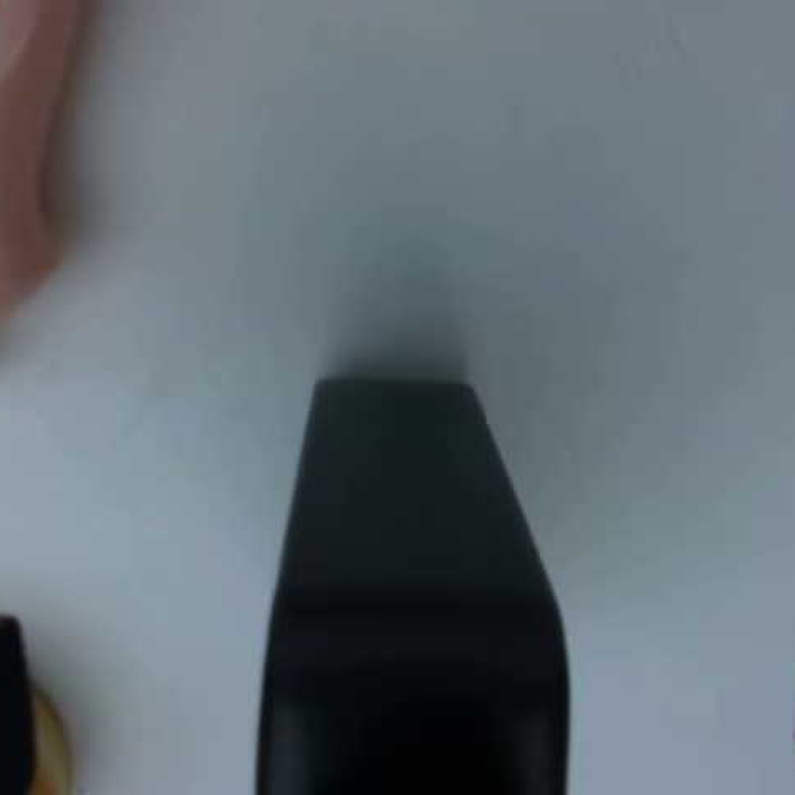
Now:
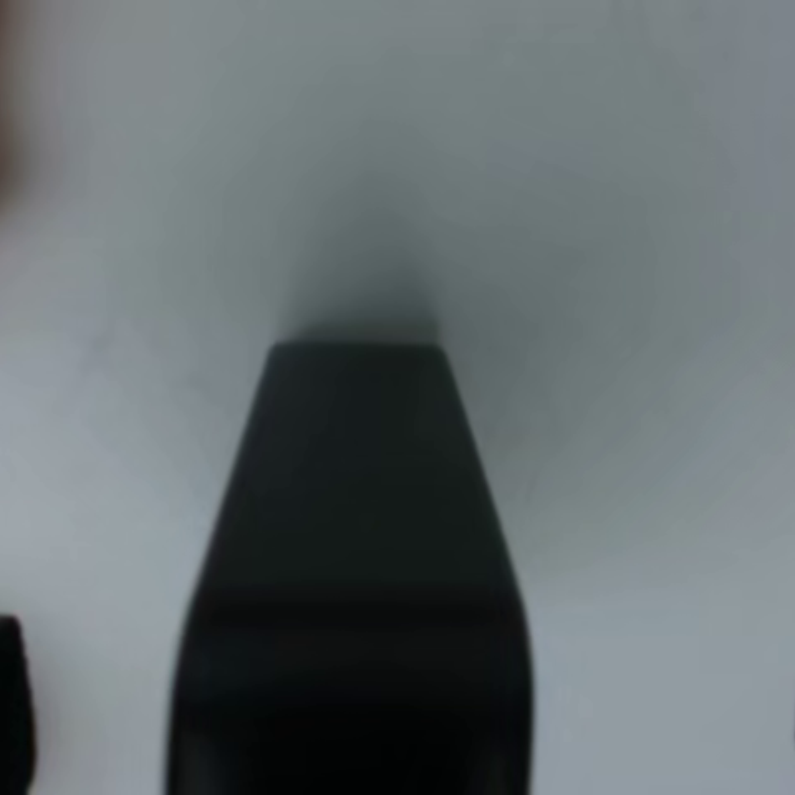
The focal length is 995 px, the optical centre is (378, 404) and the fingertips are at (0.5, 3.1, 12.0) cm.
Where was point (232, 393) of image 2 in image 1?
[280, 426]
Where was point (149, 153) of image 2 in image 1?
[211, 208]
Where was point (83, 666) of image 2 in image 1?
[135, 680]
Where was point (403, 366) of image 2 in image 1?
[436, 401]
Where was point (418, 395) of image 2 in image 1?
[451, 425]
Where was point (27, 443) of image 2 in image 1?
[92, 471]
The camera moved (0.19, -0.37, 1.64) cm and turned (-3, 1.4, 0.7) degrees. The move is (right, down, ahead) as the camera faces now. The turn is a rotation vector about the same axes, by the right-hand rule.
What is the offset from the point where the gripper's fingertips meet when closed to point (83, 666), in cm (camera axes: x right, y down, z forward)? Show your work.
Match in image 1: (135, 680)
Lens distortion: small
With the camera's turn undone = (135, 680) rotated by (3, -1.4, -0.7) degrees = (116, 629)
Parallax in y = 629 - 666 = -37 px
Pixels from centre = 629 - 404 = 225 px
Depth = (focal length · move down - pixels from centre · move ahead) / parallax = (995 · (-0.37) - 225 · 1.64) / (-37) = (-368.15 - 369) / (-37) = -737.15 / (-37) = 19.9 cm
Right of the camera = (x - centre x) · depth / focal length = (83 - 378) · 19.9 / 995 = -5.9 cm
Down from the camera = (y - centre y) · depth / focal length = (666 - 404) · 19.9 / 995 = 5.2 cm
From the fingertips = (right, down, depth) - fingertips = (-5.9, 5.2, 19.9) - (0.5, 3.1, 12.0) = (-6.4, 2.1, 7.9) cm
Between the fingers? no
